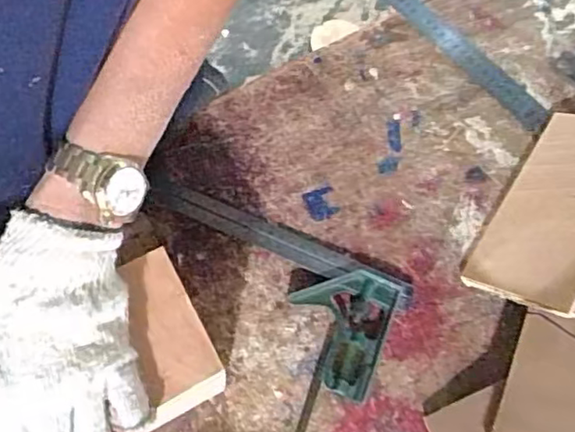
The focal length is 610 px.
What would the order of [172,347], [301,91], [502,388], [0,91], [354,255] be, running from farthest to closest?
[301,91] > [354,255] > [502,388] > [172,347] > [0,91]

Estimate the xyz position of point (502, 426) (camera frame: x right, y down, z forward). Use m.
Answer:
(0.148, 0.145, 0.454)

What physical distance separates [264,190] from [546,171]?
9.79 inches

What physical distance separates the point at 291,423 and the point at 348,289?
0.110m

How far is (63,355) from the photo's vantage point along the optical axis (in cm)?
31.9

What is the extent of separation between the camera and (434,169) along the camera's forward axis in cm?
56.2

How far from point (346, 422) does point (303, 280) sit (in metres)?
0.111

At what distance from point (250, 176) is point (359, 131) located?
112mm

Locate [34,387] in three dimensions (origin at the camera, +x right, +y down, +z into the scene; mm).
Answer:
(-128, 85, 311)

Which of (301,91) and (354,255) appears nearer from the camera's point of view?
(354,255)

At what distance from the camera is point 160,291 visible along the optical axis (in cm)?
38.5

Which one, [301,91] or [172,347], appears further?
[301,91]

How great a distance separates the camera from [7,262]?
323 millimetres

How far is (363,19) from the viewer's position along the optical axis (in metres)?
1.476

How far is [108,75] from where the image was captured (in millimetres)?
328

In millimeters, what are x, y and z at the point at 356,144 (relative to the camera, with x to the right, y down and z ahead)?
(62, -67, 566)

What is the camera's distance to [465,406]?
47.4 cm

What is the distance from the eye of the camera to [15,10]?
248mm

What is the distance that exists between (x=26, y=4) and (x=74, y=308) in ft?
0.514

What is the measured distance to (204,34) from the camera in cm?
34.8

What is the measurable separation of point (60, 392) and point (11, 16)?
18.7 cm

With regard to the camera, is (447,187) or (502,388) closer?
(502,388)

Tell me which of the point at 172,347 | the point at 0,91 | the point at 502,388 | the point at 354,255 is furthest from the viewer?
the point at 354,255
